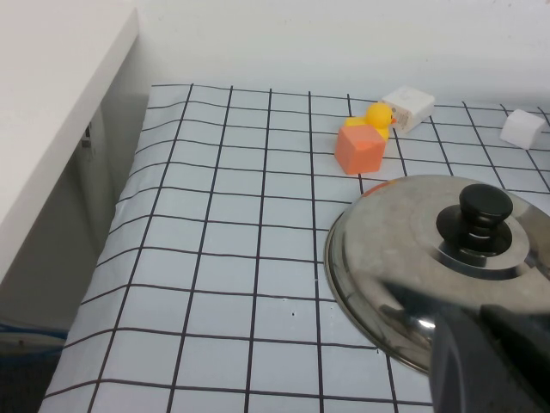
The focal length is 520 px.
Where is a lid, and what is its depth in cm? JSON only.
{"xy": [424, 244], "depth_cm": 38.6}
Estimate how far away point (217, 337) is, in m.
0.369
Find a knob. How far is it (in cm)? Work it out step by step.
Position in the image: (485, 206)
Endpoints: (460, 206), (512, 206)
Size in the image = 512 - 460 = 52 px
Physical size ≈ 3.6 cm
Distance = focal length · physical size / size in the image = 520 · 3.6 / 52 = 36.0 cm
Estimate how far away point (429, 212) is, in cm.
41.3
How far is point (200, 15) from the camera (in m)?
0.615
